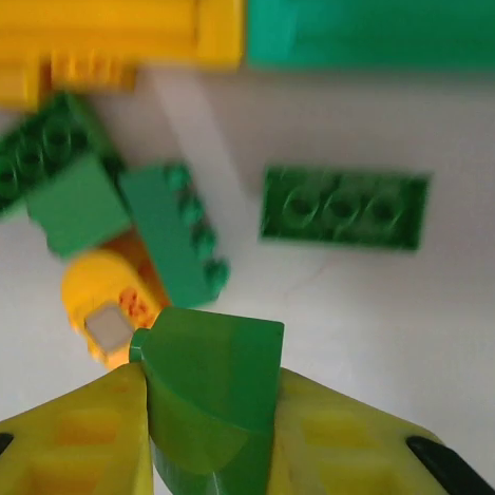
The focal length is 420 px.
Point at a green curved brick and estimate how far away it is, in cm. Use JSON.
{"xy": [216, 358], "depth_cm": 9.0}
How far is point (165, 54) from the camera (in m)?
0.154
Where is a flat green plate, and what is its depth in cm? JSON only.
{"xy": [345, 207], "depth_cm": 16.8}
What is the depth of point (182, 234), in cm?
16.9
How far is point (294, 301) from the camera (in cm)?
19.9
